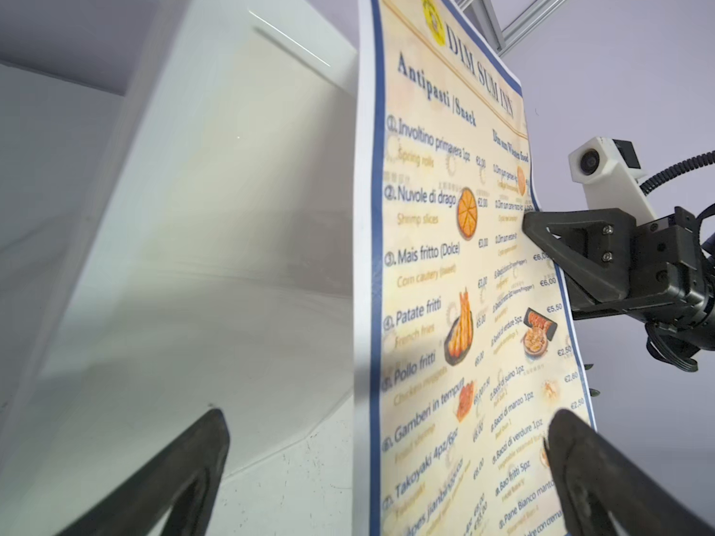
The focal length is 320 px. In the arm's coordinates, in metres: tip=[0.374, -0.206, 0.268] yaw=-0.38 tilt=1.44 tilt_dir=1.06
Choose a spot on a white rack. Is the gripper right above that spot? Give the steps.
White rack: pixel (191, 211)
Where the gripper would land: (395, 426)
Error right in the image ≈ -0.075 m
Error up in the image ≈ 0.026 m
Image right, in the arm's axes = (cos(yaw), sin(yaw)) = (cos(-0.38), sin(-0.38)) = (0.929, -0.371)
Image up, in the arm's axes = (-sin(yaw), cos(yaw)) = (0.371, 0.929)
Move = error right × image right + error up × image up = -0.075 × (0.929, -0.371) + 0.026 × (0.371, 0.929) = (-0.060, 0.052) m
Goal = tip + move = (0.374, -0.206) + (-0.060, 0.052) = (0.314, -0.154) m
Length of the move = √((-0.060)² + 0.052²) = 0.079 m
Lined up (within 0.02 m)? 0.079 ≥ 0.02, so no
